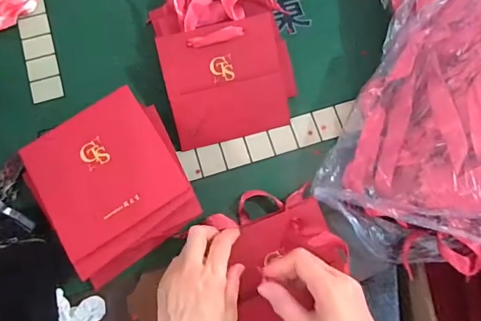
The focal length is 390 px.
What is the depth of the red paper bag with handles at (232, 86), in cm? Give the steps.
Opposite edges: (165, 5), (201, 147)
True span ≈ 17.7 cm
Apparent span = √((201 − 165)² + (147 − 5)²) = 146 px
Distance from the camera = focal length × true span / apparent span = 390 × 17.7 / 146 = 47.3 cm
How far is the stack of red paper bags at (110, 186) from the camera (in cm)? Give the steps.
Opposite edges: (70, 118), (152, 251)
True span ≈ 17.7 cm
Apparent span = √((152 − 70)² + (251 − 118)²) = 156 px
Distance from the camera = focal length × true span / apparent span = 390 × 17.7 / 156 = 44.2 cm
